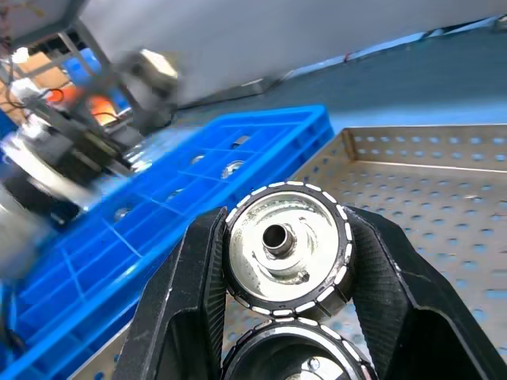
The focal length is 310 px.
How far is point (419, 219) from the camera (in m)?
0.228
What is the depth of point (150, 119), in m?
0.213
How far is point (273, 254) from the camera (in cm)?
7.9
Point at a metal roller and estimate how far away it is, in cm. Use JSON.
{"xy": [289, 249], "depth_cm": 7.9}
